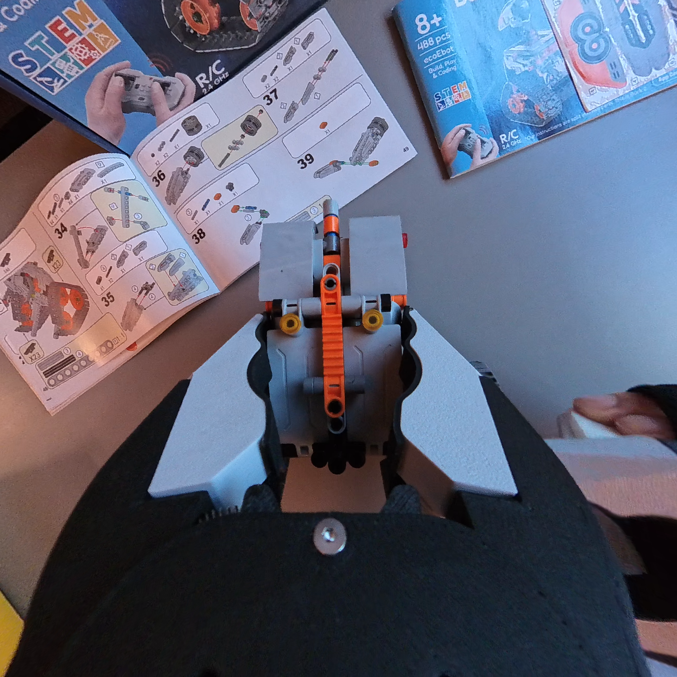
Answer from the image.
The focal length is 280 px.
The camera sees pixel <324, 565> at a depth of 1.8 inches.
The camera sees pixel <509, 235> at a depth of 8.4 inches.
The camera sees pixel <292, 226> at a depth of 5.0 inches.
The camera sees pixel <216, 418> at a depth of 3.0 inches.
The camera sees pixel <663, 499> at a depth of 3.6 inches.
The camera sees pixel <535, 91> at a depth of 8.0 inches.
